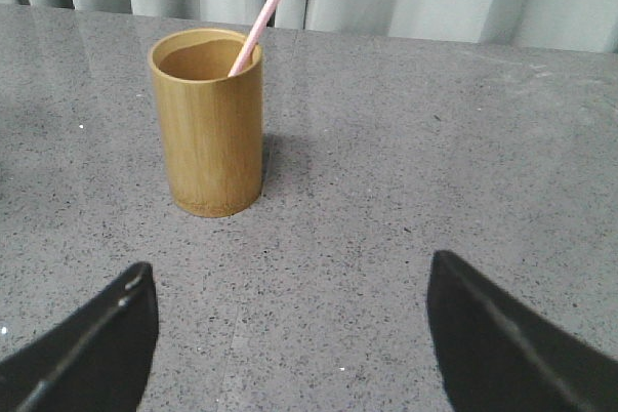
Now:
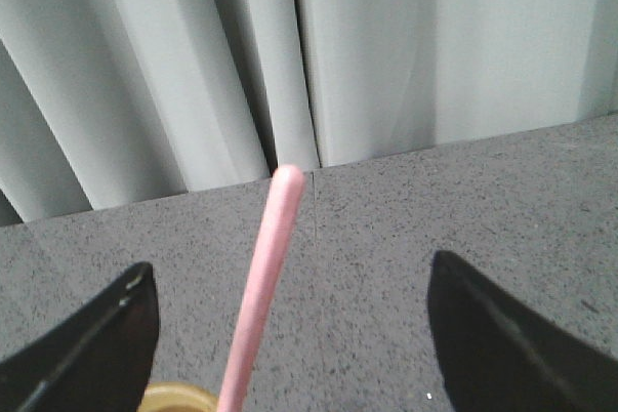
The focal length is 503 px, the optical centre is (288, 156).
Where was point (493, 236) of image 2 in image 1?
[399, 83]
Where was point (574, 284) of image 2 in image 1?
[434, 110]
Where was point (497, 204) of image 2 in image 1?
[409, 70]
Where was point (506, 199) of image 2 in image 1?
[415, 69]
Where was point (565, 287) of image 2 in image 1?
[428, 110]
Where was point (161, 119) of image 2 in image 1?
out of view
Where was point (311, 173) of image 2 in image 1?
[296, 31]
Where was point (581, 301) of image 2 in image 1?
[433, 117]
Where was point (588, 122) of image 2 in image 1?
[484, 45]
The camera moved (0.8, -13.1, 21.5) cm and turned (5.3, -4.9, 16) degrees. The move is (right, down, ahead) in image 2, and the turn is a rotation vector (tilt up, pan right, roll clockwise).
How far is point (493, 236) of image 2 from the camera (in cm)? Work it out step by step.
Same point in image 1: (399, 83)
Lens distortion: small
With the camera's turn undone = (399, 83) rotated by (-5.3, 4.9, -16) degrees = (425, 94)
Parallax in y = 94 - 236 = -142 px
Pixels from centre = 94 - 156 = -62 px
Depth = (focal length × move down - pixels from centre × move ahead) / parallax = (503 × (-13.1) - (-62) × 21.5) / (-142) = (-6589.3 - (-1333)) / (-142) = -5256.3 / (-142) = 37.0 cm
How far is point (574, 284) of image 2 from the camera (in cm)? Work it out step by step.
Same point in image 1: (434, 110)
Lens distortion: small
With the camera's turn undone = (434, 110) rotated by (-5.3, 4.9, -16) degrees = (468, 110)
Parallax in y = 110 - 284 = -174 px
Pixels from centre = 110 - 156 = -46 px
Depth = (focal length × move down - pixels from centre × move ahead) / parallax = (503 × (-13.1) - (-46) × 21.5) / (-174) = (-6589.3 - (-989)) / (-174) = -5600.3 / (-174) = 32.2 cm
